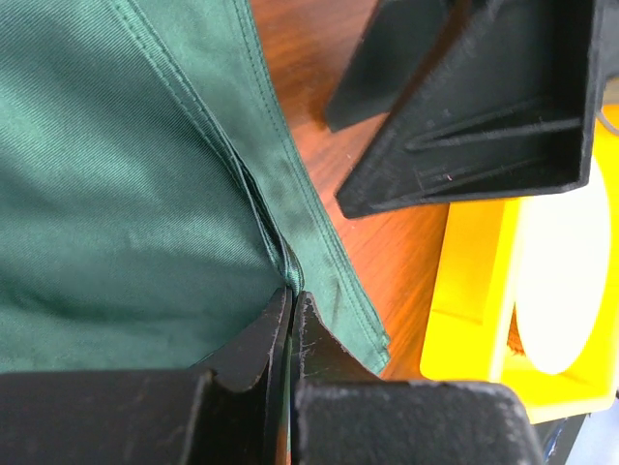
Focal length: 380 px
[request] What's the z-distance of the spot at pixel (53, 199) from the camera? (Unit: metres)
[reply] 0.136 metres.
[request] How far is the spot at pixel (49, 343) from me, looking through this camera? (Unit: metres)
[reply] 0.141 metres.
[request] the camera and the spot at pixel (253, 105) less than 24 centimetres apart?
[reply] Yes.
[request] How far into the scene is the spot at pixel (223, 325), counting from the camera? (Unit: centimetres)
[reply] 17.1 centimetres.
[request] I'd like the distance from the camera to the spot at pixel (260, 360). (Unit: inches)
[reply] 3.1 inches.
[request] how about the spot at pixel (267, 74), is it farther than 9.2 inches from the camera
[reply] No.
